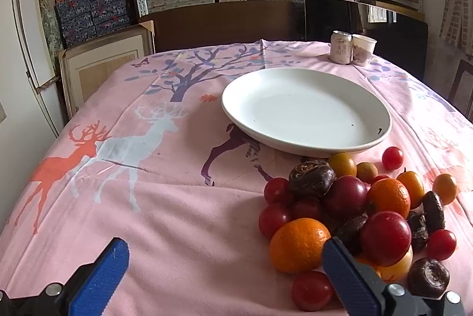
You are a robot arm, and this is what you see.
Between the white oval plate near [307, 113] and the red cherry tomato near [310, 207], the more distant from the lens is the white oval plate.
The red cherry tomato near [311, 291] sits 13.7 cm from the camera.
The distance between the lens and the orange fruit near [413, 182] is 18.6 cm.
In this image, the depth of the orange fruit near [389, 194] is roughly 15.9 cm.
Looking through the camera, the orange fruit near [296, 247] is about 14.9 cm away.
